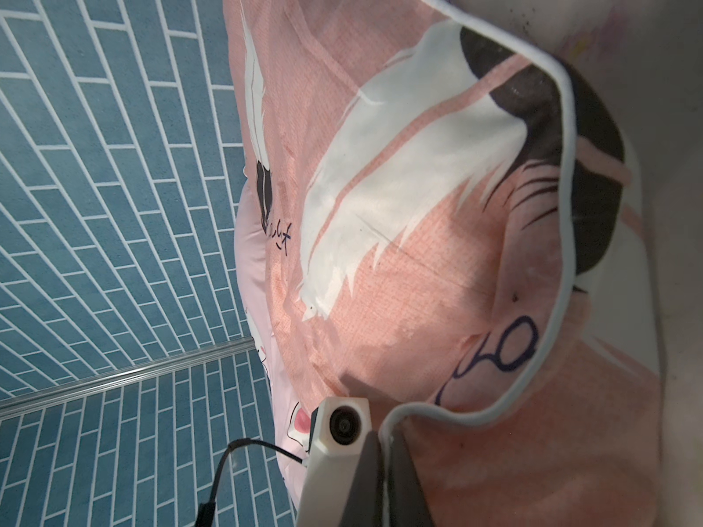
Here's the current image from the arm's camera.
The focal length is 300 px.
Of the two, point 672,272 and point 284,111, which one is farther back?
A. point 672,272
B. point 284,111
B.
Looking at this photo, what's the depth of point 393,153?
A. 2.6 inches
B. 4.5 inches
C. 8.1 inches
D. 14.3 inches
B.
Tell which is farther away: point 66,311 or point 529,206.
A. point 529,206
B. point 66,311
B.
please estimate depth for point 67,37
A. 16.7 inches
B. 8.8 inches
A.
Camera-to-point 523,220 range?
A. 7.2 inches
B. 31.9 inches
C. 15.2 inches
D. 3.4 inches
D.
Estimate the distance that separates point 284,111 and point 393,153.
A. 3.6 inches
B. 5.1 inches
C. 7.2 inches
B.
